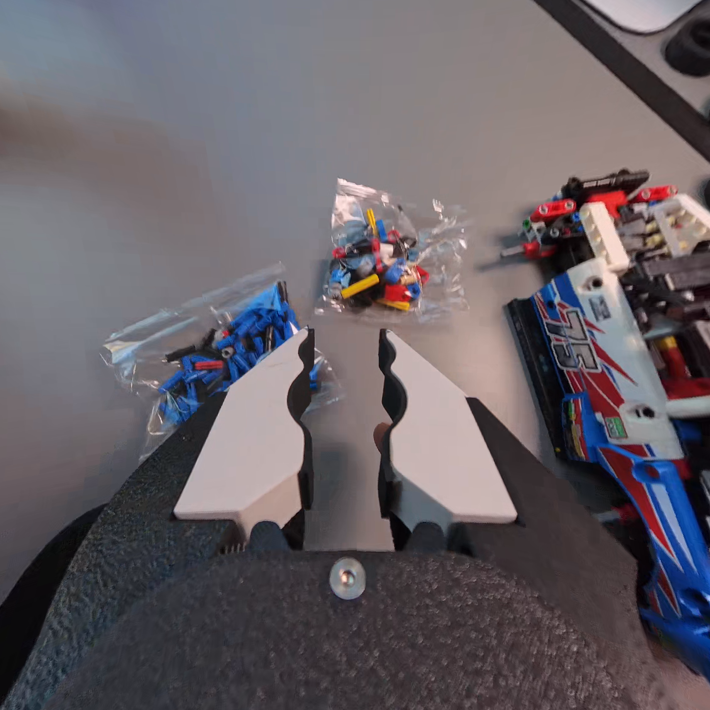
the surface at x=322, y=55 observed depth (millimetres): 246
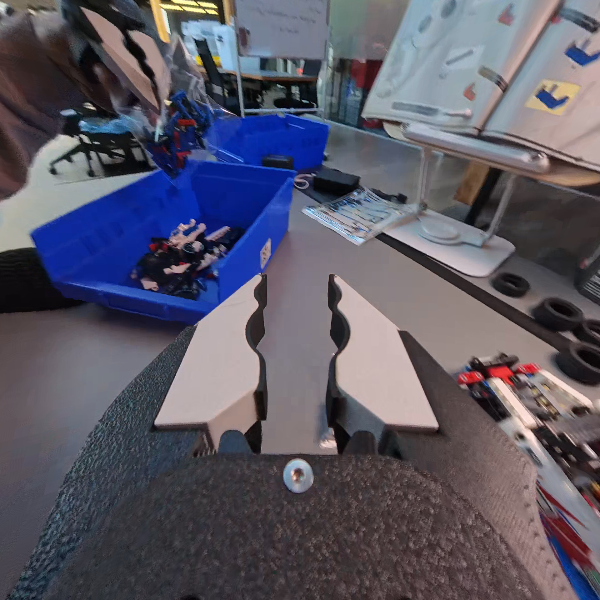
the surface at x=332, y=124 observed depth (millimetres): 4873
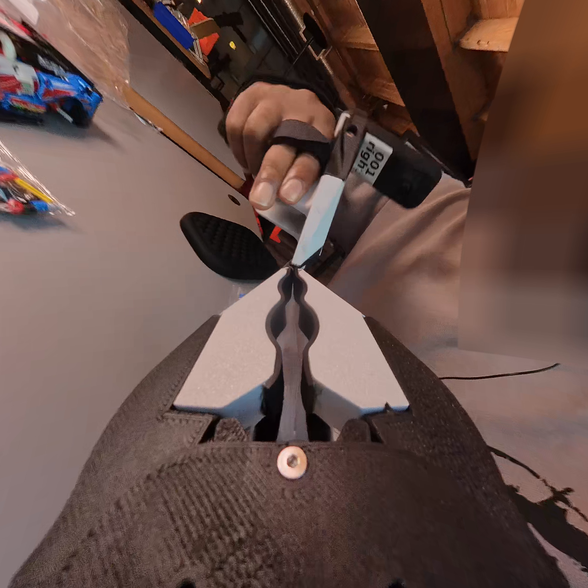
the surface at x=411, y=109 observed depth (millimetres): 3779
